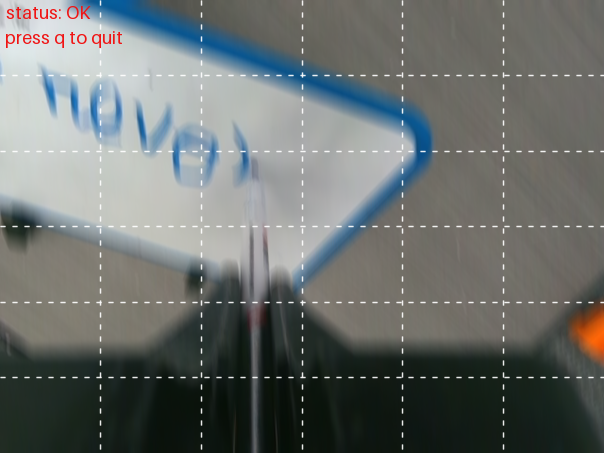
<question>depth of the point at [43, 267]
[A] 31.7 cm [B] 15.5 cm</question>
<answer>[A] 31.7 cm</answer>
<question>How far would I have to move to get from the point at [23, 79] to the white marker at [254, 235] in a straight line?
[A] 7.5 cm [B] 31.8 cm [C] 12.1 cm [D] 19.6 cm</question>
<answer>[C] 12.1 cm</answer>
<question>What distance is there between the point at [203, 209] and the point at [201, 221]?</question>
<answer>1.7 cm.</answer>
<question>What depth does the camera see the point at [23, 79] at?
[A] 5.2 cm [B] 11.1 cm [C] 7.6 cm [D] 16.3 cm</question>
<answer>[D] 16.3 cm</answer>
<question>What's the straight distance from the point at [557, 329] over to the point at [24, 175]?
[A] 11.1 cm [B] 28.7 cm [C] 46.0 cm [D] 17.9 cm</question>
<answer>[C] 46.0 cm</answer>
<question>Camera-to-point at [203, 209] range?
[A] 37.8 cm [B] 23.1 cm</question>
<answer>[B] 23.1 cm</answer>
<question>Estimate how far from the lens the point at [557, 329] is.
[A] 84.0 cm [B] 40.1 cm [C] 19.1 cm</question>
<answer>[B] 40.1 cm</answer>
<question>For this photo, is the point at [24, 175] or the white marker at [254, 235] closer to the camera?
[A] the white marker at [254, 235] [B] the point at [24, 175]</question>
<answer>[A] the white marker at [254, 235]</answer>
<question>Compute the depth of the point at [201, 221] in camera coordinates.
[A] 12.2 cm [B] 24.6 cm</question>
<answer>[B] 24.6 cm</answer>
